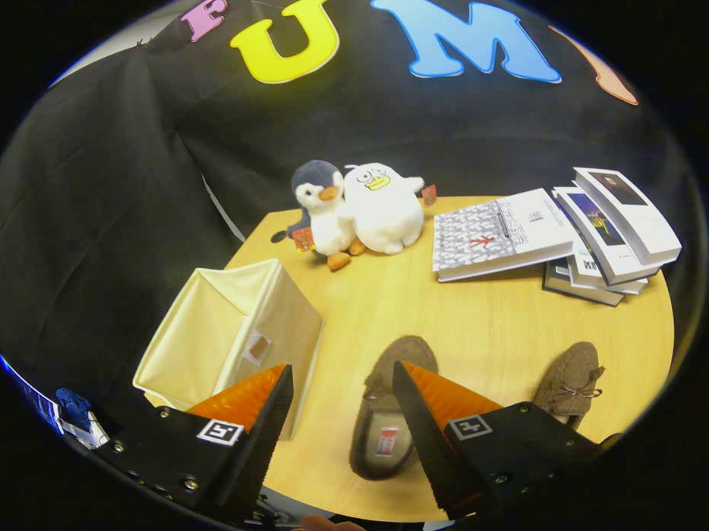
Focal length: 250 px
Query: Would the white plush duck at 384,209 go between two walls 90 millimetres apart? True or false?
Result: false
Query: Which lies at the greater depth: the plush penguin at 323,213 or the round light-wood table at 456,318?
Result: plush penguin
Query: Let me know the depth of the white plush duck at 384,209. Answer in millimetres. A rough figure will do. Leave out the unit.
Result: 430
